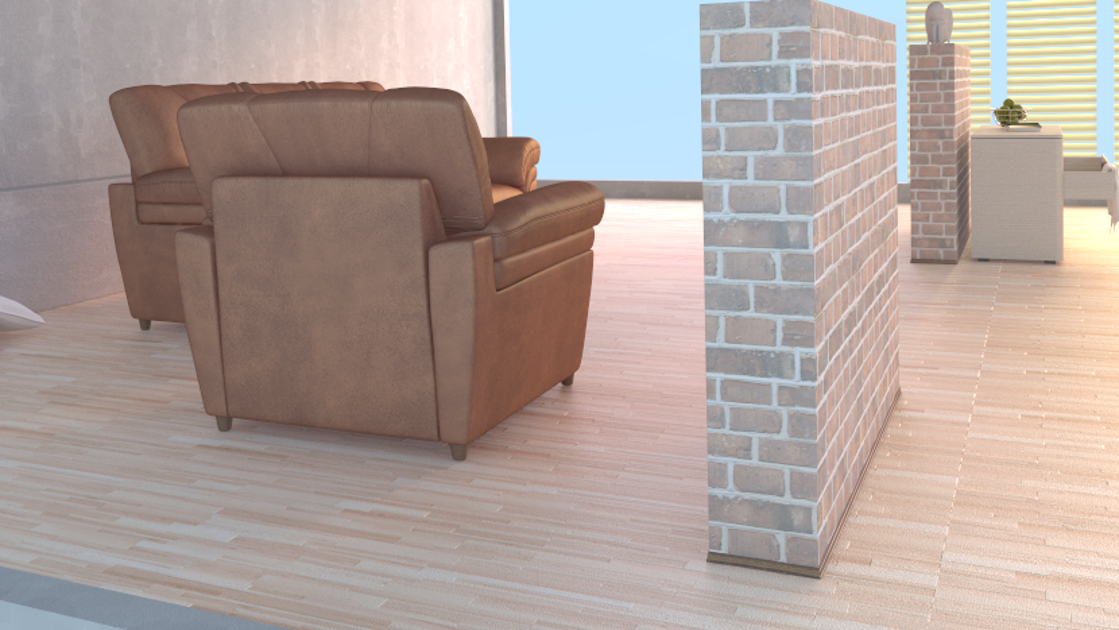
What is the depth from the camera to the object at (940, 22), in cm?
600.6
